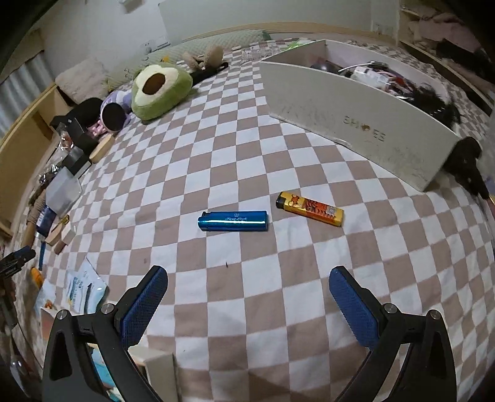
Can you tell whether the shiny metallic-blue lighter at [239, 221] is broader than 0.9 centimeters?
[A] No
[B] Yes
B
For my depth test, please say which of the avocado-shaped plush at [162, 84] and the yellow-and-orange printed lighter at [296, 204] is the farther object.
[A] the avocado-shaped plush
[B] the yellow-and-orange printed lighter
A
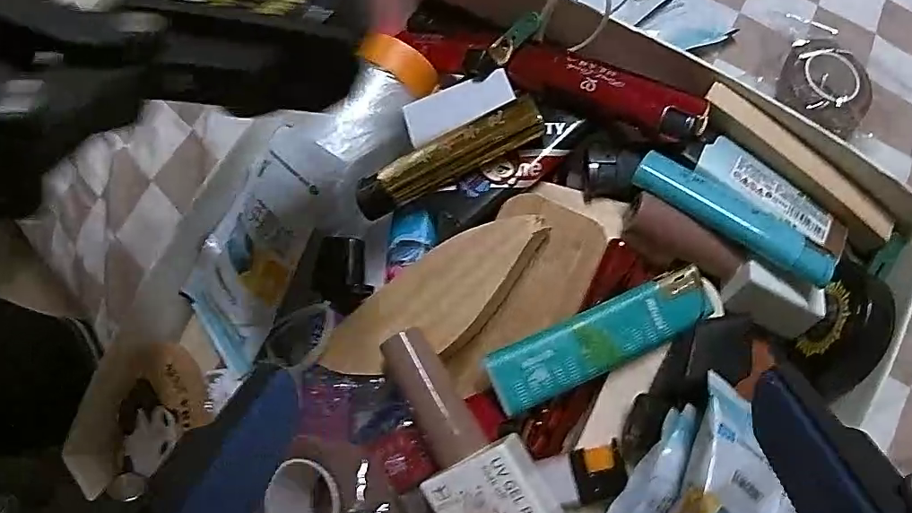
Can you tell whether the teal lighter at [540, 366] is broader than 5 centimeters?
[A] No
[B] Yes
A
